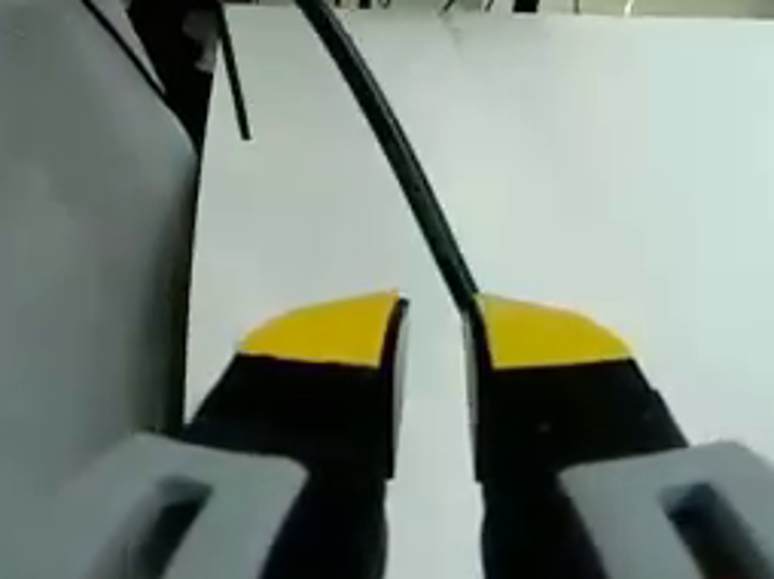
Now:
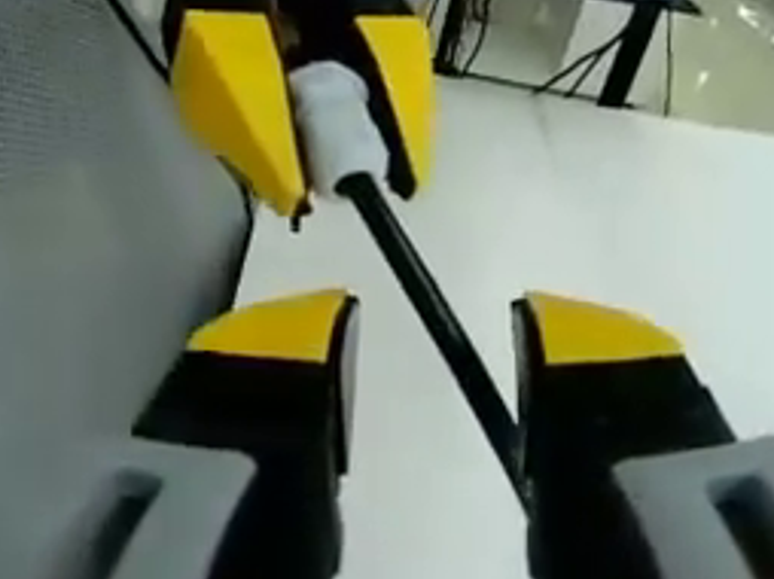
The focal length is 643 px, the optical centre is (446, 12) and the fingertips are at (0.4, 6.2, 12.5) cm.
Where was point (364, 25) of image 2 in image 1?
out of view
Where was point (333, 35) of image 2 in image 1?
out of view
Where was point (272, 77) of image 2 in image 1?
out of view
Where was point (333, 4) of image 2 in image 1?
out of view
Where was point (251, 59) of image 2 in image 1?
out of view
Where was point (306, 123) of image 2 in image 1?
out of view
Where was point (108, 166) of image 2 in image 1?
[59, 131]
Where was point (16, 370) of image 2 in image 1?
[1, 323]
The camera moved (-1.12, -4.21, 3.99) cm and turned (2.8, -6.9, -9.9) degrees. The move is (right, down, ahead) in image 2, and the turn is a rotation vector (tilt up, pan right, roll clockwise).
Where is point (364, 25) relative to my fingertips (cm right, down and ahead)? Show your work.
In image 1: out of view, so can't triangulate
Estimated depth ≈ 16.3 cm
Right of the camera = (x − centre x) × depth ÷ focal length = (364 − 446) × 16.3 ÷ 643 = -2.1 cm
Down from the camera = (y − centre y) × depth ÷ focal length = (25 − 12) × 16.3 ÷ 643 = 0.3 cm
Offset = (right, down, depth) − fingertips = (-2.1, 0.3, 16.3) − (0.4, 6.2, 12.5) = (-2.5, -5.9, 3.8) cm
Between the fingers? no
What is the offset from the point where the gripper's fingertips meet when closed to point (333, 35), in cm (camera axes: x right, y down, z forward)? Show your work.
In image 1: out of view, so can't triangulate
Estimated depth ≈ 16.8 cm
Right of the camera = (x − centre x) × depth ÷ focal length = (333 − 446) × 16.8 ÷ 643 = -3.0 cm
Down from the camera = (y − centre y) × depth ÷ focal length = (35 − 12) × 16.8 ÷ 643 = 0.6 cm
Offset = (right, down, depth) − fingertips = (-3.0, 0.6, 16.8) − (0.4, 6.2, 12.5) = (-3.4, -5.6, 4.3) cm
Between the fingers? no
